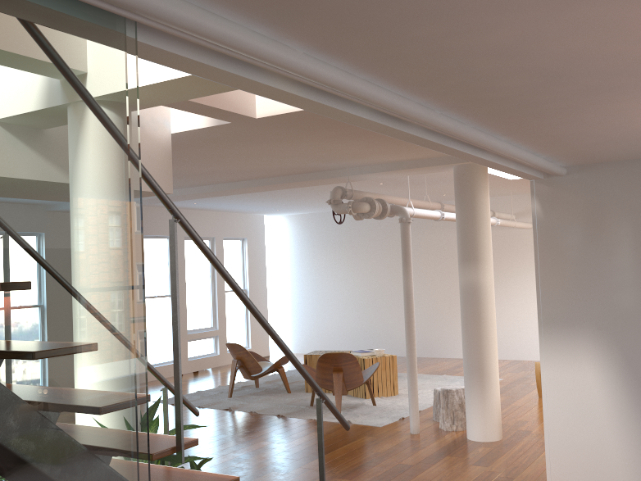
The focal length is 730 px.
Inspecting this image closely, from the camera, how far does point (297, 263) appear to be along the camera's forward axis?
48.0 ft

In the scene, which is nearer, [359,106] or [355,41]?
[355,41]

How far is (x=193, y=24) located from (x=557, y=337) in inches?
168

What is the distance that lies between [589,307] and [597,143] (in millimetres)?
1401

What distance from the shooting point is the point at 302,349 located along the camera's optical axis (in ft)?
47.8

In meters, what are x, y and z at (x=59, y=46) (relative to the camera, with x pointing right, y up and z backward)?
(-0.55, 0.41, -1.51)

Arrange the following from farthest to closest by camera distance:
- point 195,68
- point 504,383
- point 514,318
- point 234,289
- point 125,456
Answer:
point 514,318, point 504,383, point 234,289, point 195,68, point 125,456

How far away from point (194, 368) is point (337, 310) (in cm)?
313

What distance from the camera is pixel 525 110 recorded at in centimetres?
324

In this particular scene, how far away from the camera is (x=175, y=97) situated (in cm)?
363

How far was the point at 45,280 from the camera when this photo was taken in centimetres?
145

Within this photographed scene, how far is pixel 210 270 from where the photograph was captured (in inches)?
516

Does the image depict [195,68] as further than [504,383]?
No

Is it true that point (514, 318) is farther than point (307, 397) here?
Yes

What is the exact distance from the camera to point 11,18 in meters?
1.41

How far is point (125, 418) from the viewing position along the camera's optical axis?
5.30ft

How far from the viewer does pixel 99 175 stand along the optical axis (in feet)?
5.21

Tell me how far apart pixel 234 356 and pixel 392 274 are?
4584 mm

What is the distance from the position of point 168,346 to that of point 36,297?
1093 cm

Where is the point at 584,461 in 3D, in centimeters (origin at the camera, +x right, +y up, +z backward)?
(186, -156, -519)

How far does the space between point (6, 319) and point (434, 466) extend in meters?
5.26

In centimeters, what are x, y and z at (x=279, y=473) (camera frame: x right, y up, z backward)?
(-34, -193, -605)

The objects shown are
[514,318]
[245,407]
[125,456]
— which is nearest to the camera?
[125,456]
